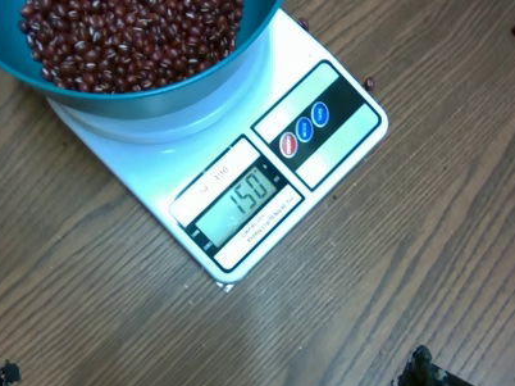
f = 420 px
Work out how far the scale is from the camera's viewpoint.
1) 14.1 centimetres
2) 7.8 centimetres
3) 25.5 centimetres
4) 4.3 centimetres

3

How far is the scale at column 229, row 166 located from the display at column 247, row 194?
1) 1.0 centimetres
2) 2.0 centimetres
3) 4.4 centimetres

2

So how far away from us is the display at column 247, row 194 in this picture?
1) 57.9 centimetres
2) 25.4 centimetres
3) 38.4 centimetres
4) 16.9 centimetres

2

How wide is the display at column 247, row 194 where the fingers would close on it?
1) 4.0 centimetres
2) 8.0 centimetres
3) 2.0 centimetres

3

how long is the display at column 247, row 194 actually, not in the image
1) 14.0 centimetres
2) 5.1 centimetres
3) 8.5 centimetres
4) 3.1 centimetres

2

